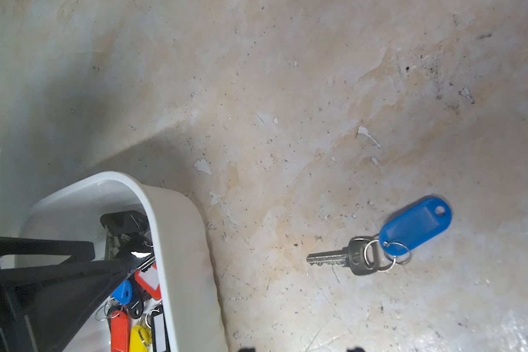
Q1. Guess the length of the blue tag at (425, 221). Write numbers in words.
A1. Five centimetres.

